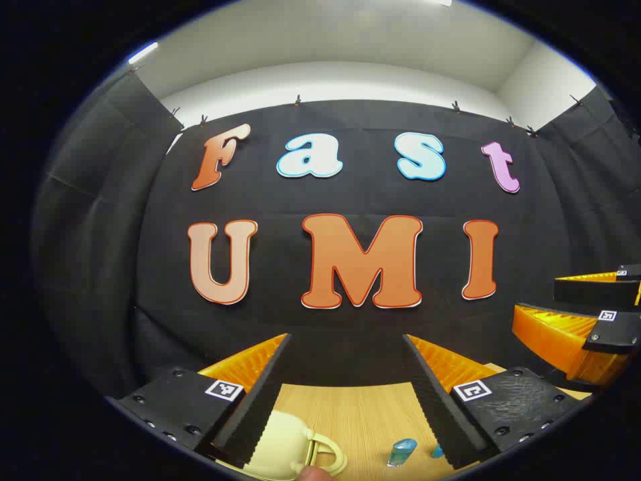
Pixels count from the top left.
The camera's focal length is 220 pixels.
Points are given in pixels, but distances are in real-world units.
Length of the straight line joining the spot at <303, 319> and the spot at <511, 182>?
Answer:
106.3 cm.
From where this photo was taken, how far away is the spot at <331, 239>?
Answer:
65.9 cm.
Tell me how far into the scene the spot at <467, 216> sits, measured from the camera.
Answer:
63.6 cm.
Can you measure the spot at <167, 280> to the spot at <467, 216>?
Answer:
119.6 cm.
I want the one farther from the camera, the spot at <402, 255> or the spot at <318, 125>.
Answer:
The spot at <318, 125>.
